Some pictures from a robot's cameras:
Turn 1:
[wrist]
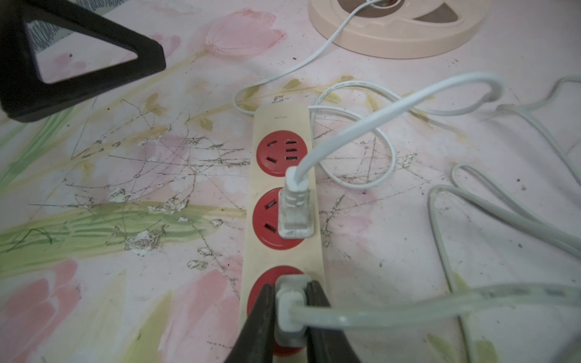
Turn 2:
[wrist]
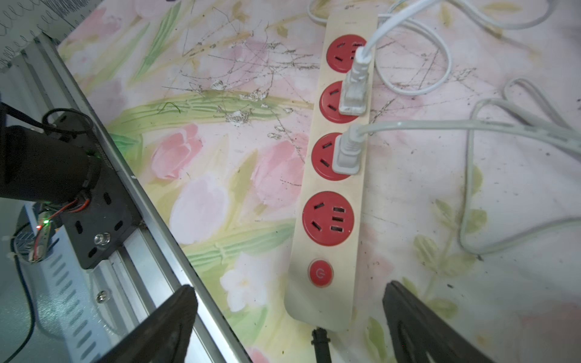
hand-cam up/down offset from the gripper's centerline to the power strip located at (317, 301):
down 4.3 centimeters
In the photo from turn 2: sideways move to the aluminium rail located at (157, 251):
left 13.2 centimeters
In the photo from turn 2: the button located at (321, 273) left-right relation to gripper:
right
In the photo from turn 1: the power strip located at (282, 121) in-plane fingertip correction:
left 0.6 centimeters and up 5.3 centimeters
